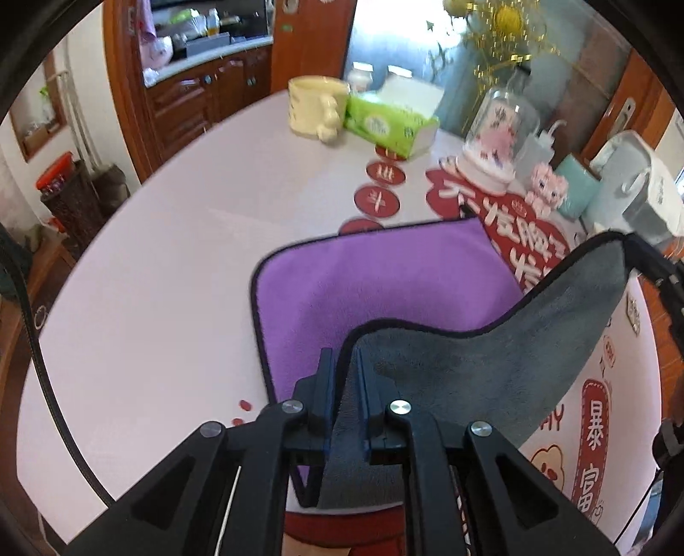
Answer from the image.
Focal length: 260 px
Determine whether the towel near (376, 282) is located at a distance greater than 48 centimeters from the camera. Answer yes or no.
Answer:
No
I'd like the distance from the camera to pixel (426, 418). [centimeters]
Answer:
About 7.2 centimeters.
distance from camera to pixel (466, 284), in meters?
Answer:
That's 0.249 meters.
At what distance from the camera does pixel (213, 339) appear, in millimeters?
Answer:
Roughly 190 millimeters.
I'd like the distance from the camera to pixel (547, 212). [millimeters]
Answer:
About 371 millimeters from the camera.
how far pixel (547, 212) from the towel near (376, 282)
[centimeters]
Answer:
I get 41.4 centimeters.
